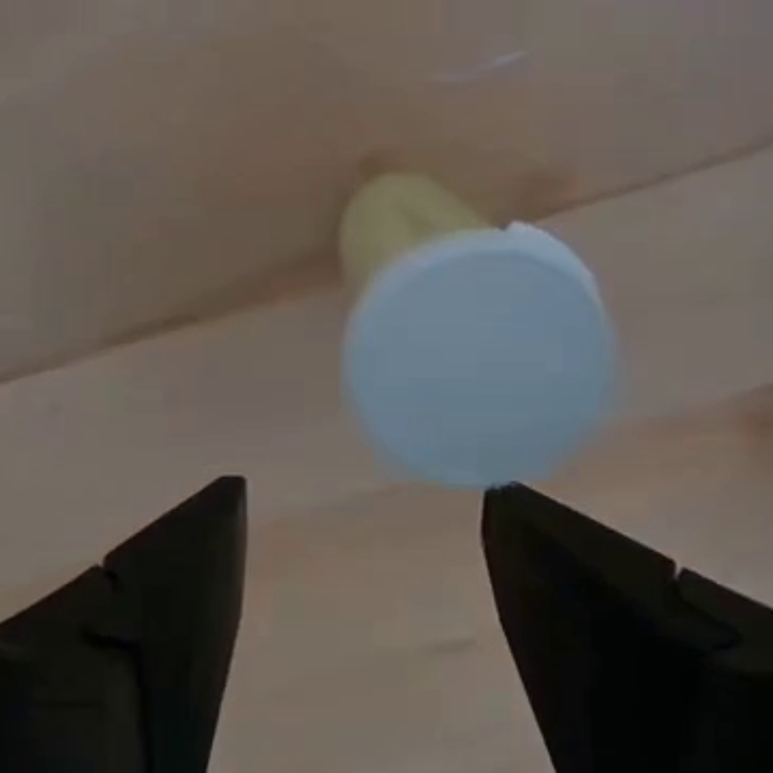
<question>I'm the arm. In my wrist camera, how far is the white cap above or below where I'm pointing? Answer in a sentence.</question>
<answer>In tool coordinates, the vertical delta from the gripper's pointing axis to the white cap is 1.3in up.</answer>
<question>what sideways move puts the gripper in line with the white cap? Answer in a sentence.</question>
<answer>The left/right displacement of the white cap relative to the tool tip is 0.4in to the right.</answer>
